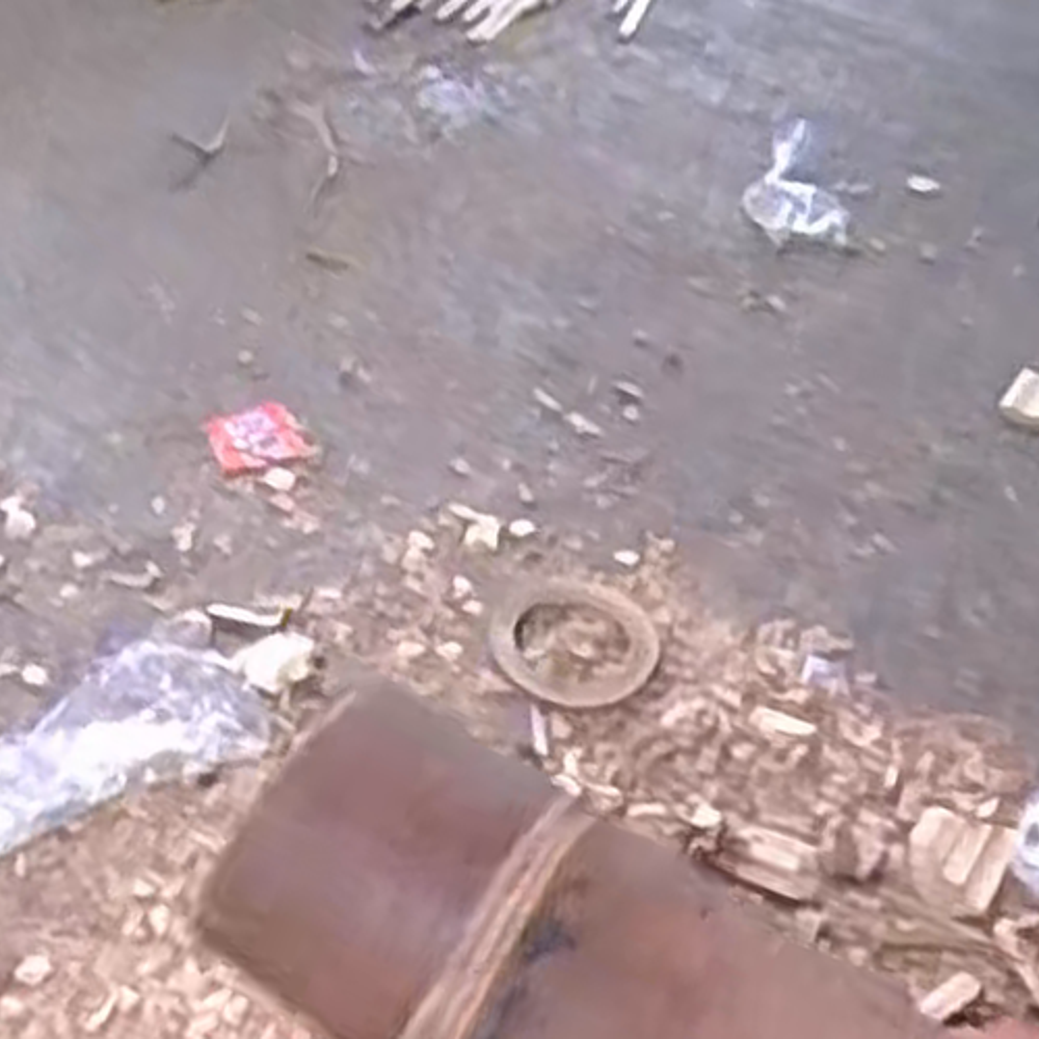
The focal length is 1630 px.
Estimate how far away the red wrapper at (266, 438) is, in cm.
104.1
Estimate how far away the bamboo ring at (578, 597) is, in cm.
92.6
